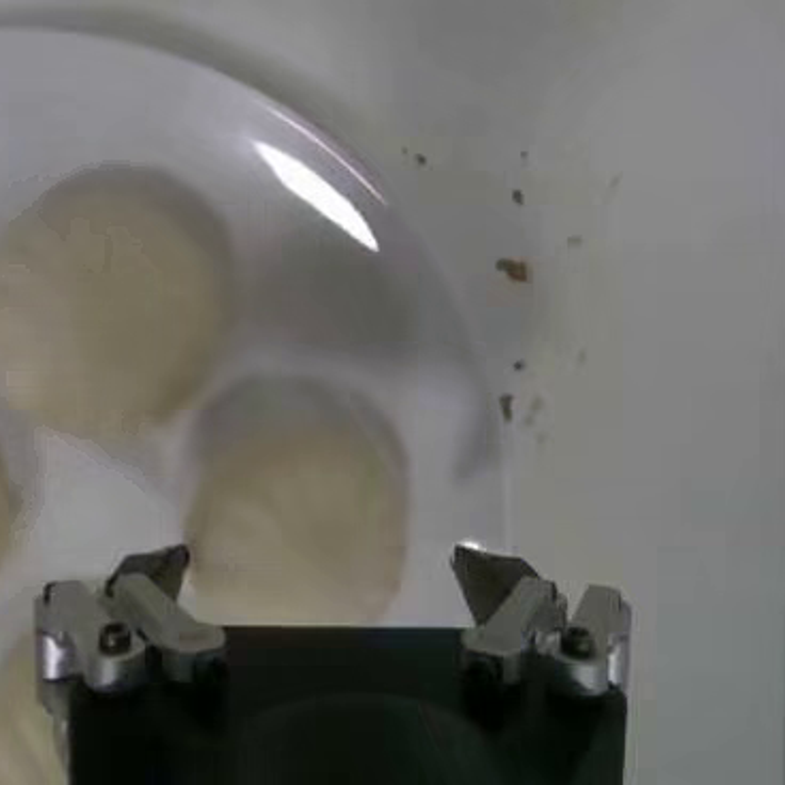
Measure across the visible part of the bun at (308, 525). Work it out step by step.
Actual size: about 8.1 cm
Endpoints: (186, 525), (404, 525)
Size in the image = 404 - 186 = 218 px
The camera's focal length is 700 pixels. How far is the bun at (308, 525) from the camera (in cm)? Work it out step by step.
Distance = focal length * actual size / size in the image = 700 * 8.1 / 218 = 26.0 cm
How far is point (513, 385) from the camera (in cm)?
27.6
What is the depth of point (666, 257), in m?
0.294
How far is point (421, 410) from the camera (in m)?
0.266
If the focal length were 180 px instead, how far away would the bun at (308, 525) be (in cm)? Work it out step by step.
Distance = focal length * actual size / size in the image = 180 * 8.1 / 218 = 6.7 cm
